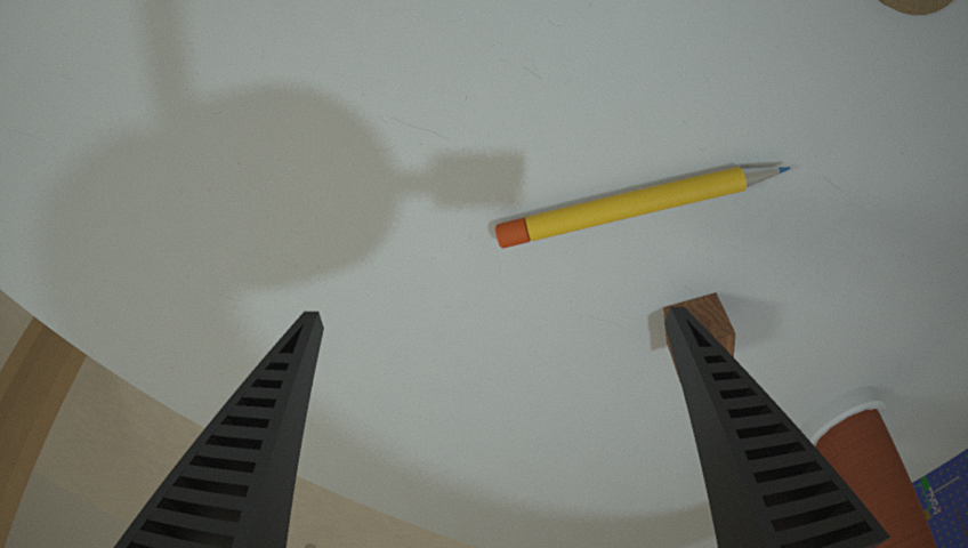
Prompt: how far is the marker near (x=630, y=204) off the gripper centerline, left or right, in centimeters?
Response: 6.3 cm right.

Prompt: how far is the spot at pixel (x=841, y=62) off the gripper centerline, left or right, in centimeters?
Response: 16.2 cm right.

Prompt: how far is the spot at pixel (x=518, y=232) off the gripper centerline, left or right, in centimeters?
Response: 1.4 cm right.

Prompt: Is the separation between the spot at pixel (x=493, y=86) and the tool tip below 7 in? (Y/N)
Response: Y.

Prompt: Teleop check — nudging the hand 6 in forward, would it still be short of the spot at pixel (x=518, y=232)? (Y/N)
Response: N.

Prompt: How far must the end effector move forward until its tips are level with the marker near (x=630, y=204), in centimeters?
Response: Approximately 9.0 cm.

